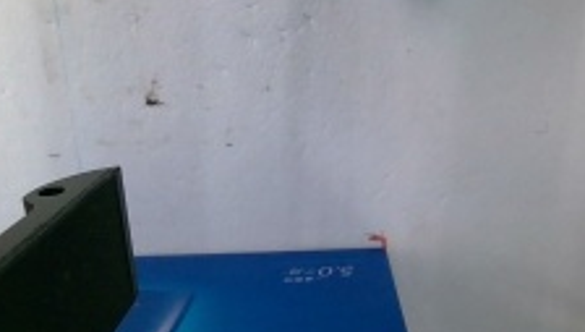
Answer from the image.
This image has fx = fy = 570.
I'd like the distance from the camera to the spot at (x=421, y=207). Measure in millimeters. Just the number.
294
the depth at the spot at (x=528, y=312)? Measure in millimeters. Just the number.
306
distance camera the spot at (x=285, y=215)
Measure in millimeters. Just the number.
299
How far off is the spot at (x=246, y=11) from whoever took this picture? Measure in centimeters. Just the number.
27.5
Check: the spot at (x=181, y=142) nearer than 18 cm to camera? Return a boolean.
false
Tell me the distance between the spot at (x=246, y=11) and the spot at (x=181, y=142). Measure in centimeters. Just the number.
7.3
